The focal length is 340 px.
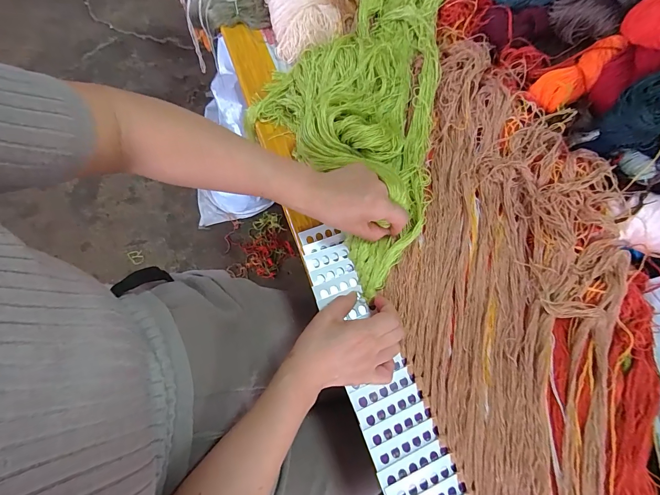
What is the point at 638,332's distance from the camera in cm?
41.1

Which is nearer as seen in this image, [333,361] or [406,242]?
[333,361]

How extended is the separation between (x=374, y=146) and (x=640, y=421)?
1.451 ft

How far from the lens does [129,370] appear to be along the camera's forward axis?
0.267 metres

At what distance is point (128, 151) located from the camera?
1.124 ft

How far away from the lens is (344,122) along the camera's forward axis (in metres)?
0.443

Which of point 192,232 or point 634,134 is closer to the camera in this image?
point 634,134

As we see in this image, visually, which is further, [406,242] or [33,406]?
[406,242]

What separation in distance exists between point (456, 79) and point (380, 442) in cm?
47.7

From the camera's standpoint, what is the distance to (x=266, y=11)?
0.580m

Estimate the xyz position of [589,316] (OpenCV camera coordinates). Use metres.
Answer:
(0.304, 0.081, 0.397)

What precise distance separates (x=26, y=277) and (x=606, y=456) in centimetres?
55.6

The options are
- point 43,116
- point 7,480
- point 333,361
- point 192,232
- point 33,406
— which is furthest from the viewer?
point 192,232

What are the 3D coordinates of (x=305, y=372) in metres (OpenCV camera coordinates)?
(-0.025, 0.127, 0.345)

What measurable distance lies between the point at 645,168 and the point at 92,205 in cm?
130.2

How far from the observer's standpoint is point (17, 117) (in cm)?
23.6

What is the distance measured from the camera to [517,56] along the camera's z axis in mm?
471

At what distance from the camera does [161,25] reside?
1.331m

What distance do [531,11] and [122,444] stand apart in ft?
2.134

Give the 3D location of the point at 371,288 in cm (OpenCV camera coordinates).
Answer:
(5.1, 5.1, 41.9)

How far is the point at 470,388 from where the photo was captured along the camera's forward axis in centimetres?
38.4

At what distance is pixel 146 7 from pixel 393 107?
135.5cm

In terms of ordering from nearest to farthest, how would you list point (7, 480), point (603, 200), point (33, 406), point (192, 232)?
point (7, 480) < point (33, 406) < point (603, 200) < point (192, 232)
